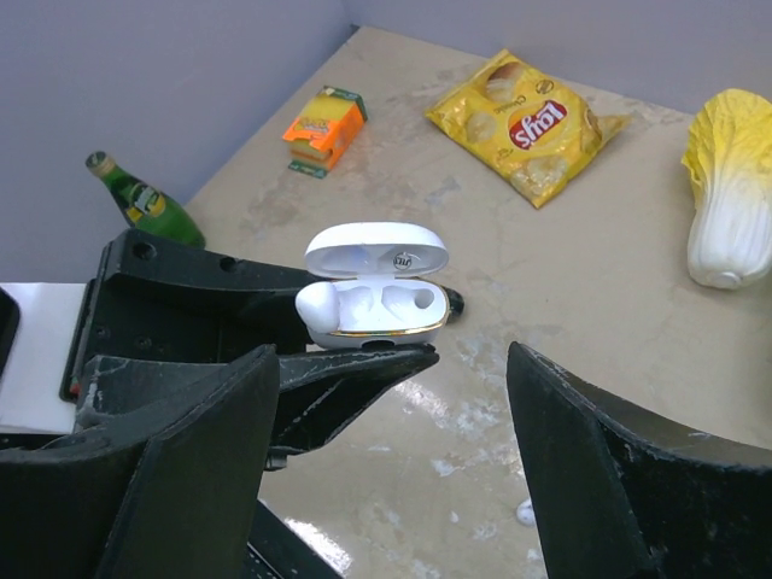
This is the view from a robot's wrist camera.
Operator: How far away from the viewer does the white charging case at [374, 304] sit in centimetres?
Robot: 17.5
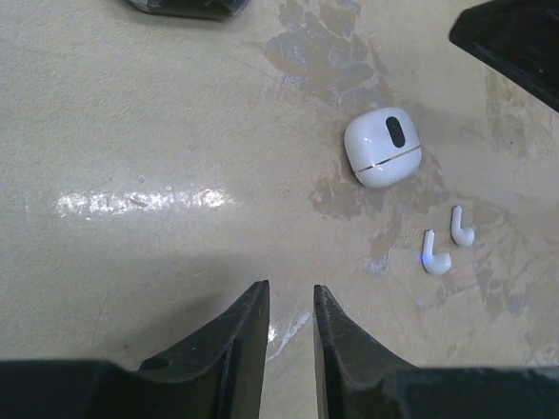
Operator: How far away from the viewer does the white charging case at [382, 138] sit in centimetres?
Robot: 21.1
